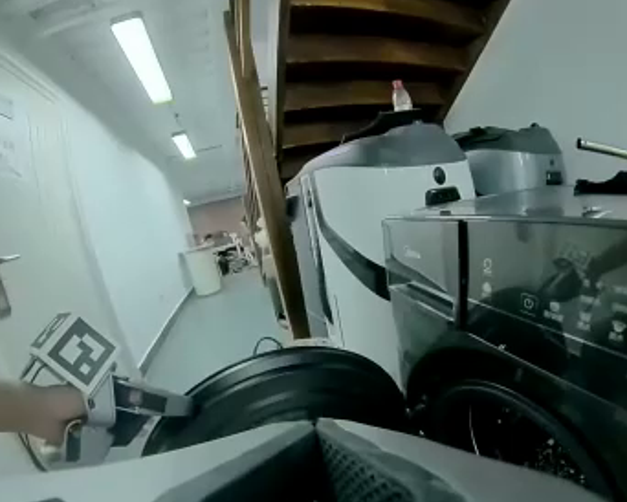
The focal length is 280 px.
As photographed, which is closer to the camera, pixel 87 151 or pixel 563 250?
pixel 563 250

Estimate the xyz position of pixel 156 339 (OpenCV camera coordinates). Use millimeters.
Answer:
(-1391, 759, 2180)

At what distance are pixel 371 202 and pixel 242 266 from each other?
11.977 ft

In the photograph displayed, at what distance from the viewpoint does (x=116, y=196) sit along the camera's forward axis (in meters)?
2.216

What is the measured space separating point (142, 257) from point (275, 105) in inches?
79.03

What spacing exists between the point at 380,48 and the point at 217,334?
7.725 ft

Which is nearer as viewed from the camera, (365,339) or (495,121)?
(365,339)

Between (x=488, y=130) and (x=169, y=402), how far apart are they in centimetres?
143.4

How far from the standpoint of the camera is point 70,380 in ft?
0.636

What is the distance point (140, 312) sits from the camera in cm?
207.9

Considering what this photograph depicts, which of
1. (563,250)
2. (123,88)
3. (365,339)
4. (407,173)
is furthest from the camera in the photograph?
(123,88)

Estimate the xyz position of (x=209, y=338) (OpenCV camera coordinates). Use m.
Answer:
(-0.895, 0.735, 2.220)

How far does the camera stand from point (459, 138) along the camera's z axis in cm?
115.5

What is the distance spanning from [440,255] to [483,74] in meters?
1.790

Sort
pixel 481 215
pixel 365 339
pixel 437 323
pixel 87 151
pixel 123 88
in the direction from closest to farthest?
1. pixel 481 215
2. pixel 437 323
3. pixel 365 339
4. pixel 87 151
5. pixel 123 88

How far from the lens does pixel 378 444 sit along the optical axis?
79mm

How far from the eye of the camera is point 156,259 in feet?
9.431

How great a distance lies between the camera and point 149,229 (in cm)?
288.9

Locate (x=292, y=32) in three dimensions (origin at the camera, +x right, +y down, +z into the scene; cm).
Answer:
(-10.4, -105.4, 116.5)

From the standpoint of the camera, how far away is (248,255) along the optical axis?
4.168m

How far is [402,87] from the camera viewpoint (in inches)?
36.98

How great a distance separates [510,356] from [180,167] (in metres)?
4.401
